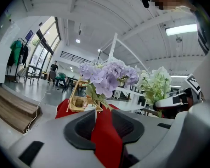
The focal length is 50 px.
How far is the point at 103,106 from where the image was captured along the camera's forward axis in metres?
0.576

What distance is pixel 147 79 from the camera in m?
0.178

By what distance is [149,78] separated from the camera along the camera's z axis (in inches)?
6.92

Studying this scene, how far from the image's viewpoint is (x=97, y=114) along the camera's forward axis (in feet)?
1.192

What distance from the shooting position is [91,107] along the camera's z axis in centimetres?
19.2
